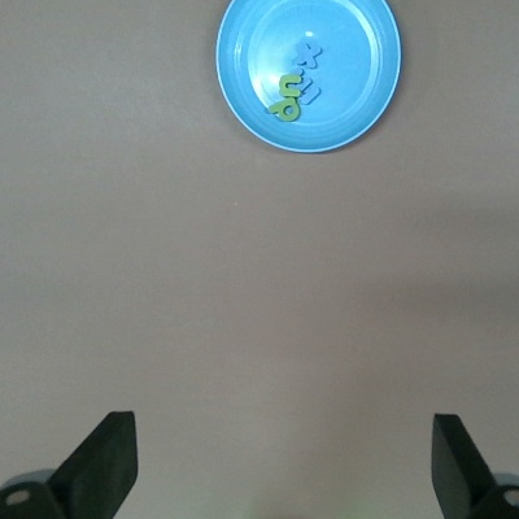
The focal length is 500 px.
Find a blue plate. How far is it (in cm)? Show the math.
Position in the image: (309, 39)
Edge pixels: (217, 55), (400, 55)
Size in the image = 400 - 217 = 183 px
Actual size: about 19.8 cm
Depth = focal length * actual size / size in the image = 500 * 19.8 / 183 = 54.1 cm
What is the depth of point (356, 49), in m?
0.554
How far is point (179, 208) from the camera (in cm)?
60.1
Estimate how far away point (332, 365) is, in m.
0.635
